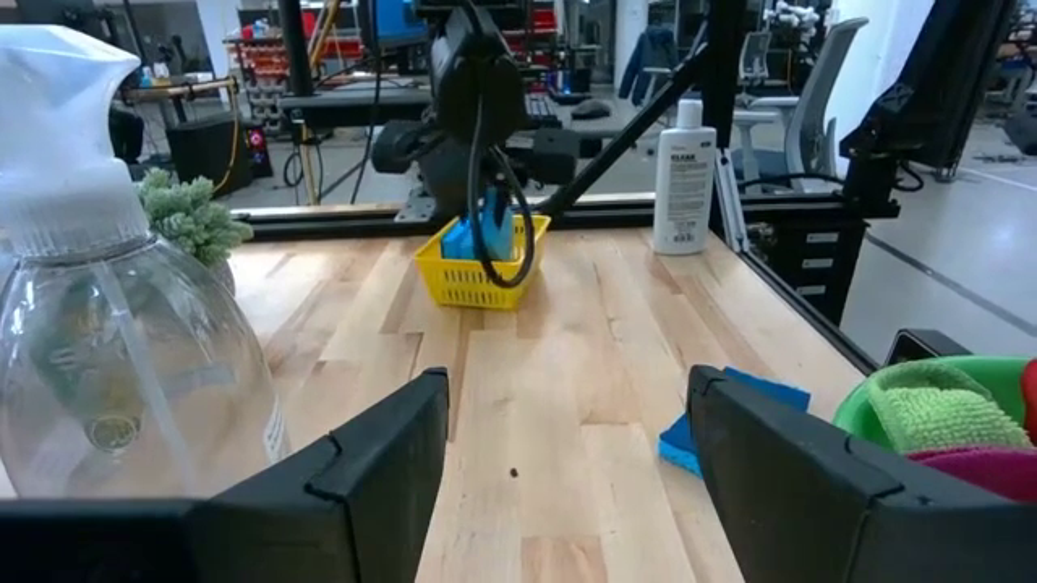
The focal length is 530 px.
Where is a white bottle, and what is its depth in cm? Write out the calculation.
Pixel: (682, 172)
Endpoints: (679, 253), (690, 101)
Size in pixels = sqrt((690 - 679)**2 + (253 - 101)**2) = 152 px
Actual size ~ 18.1 cm
Distance from the camera = focal length * actual size / size in pixels = 530 * 18.1 / 152 = 63.1 cm
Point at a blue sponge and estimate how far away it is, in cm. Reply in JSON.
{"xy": [678, 451], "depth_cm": 33.7}
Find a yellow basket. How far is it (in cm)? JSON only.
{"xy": [459, 285], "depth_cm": 53.6}
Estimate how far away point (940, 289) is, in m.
2.657
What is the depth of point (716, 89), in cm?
69.3
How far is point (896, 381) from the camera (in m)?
0.174
